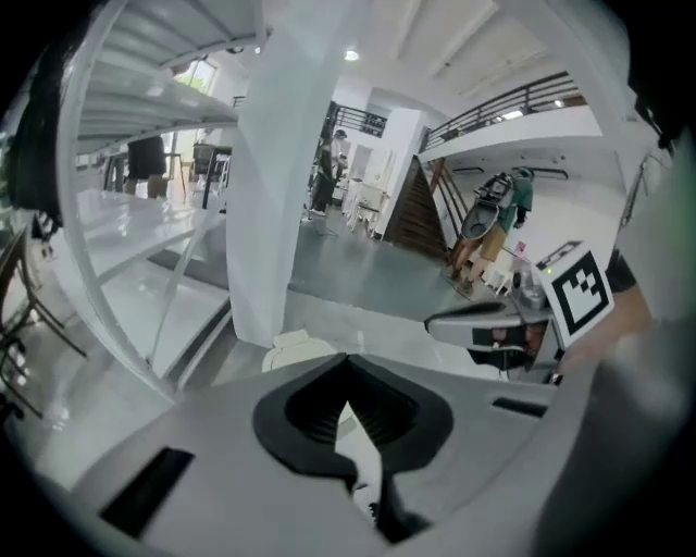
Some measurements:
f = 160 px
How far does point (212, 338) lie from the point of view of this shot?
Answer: approximately 610 millimeters
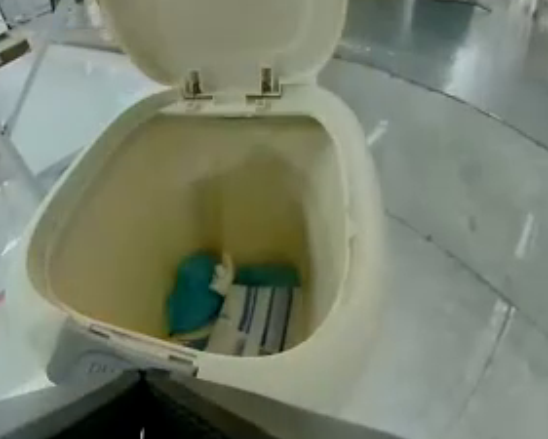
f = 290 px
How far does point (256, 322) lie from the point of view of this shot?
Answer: approximately 386 millimeters
